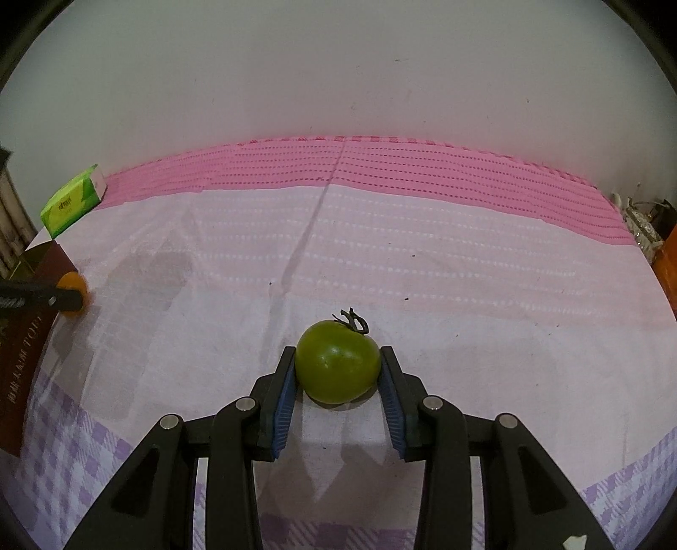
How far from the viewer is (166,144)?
0.34 meters

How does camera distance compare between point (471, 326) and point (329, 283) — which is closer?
point (471, 326)

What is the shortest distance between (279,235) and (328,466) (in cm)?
15.6

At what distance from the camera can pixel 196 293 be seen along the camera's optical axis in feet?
0.52

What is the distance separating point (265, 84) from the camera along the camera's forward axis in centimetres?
27.3

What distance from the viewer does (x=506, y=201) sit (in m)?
0.22

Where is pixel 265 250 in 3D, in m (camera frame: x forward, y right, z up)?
(0.180, -0.051, 0.026)

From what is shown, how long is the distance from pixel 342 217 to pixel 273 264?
67mm

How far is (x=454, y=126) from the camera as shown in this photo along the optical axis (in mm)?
287

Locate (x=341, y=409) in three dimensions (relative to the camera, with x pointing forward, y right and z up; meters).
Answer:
(0.111, 0.002, -0.056)

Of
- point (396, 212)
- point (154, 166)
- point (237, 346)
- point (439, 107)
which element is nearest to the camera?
point (237, 346)

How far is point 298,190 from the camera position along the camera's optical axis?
0.23m

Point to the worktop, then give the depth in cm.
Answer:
(466, 296), 14.9 cm

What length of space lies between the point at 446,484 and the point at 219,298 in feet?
0.51

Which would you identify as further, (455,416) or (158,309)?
(158,309)

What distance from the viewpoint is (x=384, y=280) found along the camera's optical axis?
6.25 inches

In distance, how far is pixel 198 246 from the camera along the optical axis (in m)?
0.19

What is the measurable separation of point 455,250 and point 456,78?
26.3 centimetres
